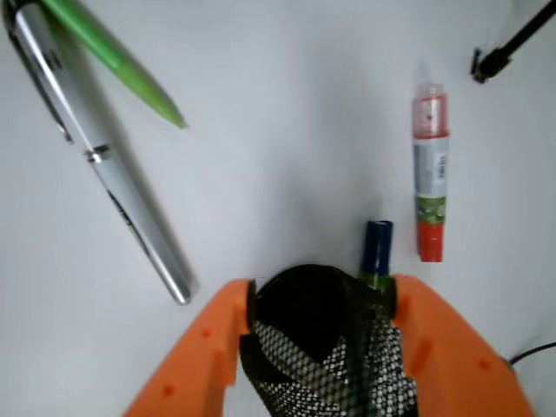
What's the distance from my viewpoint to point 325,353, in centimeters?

15.6

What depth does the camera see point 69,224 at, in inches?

4.7

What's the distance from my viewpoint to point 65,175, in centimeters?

11.6

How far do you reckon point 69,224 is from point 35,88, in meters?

0.052

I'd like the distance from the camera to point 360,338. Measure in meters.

0.150

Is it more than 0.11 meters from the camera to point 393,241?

Yes.

